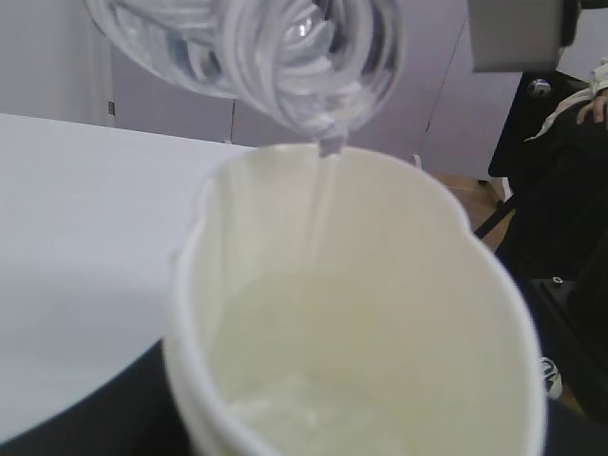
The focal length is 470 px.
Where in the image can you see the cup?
(380, 286)

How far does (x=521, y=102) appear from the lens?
121.9 cm

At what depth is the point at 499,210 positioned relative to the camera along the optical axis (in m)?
1.417

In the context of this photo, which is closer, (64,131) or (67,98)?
(64,131)

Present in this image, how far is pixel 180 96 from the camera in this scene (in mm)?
1521

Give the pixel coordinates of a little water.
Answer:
[313, 408]

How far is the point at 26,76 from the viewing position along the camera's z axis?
98.4 cm

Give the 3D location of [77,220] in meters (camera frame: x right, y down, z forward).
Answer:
(-0.166, 0.006, 0.344)

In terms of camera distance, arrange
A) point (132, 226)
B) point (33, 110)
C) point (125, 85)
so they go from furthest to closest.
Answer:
point (125, 85), point (33, 110), point (132, 226)

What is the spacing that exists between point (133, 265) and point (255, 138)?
4.520 ft

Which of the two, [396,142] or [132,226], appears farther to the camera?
[396,142]

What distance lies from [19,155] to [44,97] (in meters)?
0.783

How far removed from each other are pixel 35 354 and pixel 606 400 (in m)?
0.297

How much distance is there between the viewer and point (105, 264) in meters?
0.310

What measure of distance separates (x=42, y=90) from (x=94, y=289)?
95.1cm

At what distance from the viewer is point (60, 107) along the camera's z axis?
115.1cm

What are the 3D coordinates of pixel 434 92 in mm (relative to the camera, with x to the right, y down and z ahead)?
(473, -435, 1702)

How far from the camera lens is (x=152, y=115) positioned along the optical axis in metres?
1.529

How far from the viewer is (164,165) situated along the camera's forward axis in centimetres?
43.3
